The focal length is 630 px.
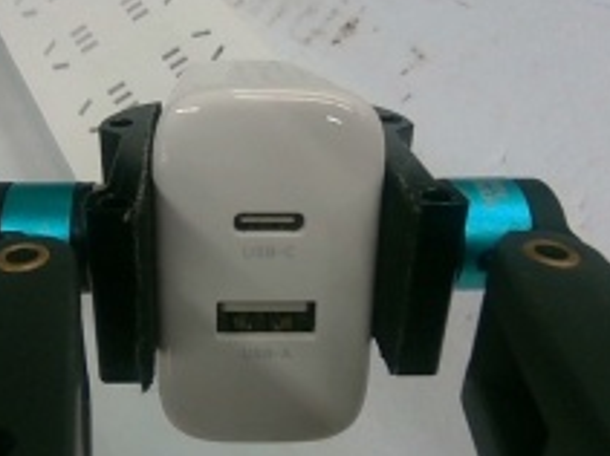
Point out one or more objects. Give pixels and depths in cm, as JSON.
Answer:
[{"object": "strip", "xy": [108, 4], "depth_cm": 25.6}, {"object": "white USB charger", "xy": [261, 264], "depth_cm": 9.6}]

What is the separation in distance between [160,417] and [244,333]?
11.9 centimetres

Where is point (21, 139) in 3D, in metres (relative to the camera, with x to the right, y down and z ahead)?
(-0.128, -0.040, 0.267)

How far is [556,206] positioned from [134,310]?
6.2 centimetres

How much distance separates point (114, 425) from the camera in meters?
0.20

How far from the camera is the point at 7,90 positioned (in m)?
0.28

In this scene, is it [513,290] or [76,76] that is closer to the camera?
[513,290]

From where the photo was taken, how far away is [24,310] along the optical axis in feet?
0.21

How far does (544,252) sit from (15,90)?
0.27 m

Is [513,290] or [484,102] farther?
[484,102]

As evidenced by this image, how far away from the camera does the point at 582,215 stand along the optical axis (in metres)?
0.22

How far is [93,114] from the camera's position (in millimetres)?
228

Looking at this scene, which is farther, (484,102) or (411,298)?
(484,102)

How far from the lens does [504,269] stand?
0.262 ft

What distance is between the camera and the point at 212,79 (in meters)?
0.10

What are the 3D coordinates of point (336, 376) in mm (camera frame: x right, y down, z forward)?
(5, 24, 104)

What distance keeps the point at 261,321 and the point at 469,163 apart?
0.495 feet

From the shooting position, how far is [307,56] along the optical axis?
26.4 cm
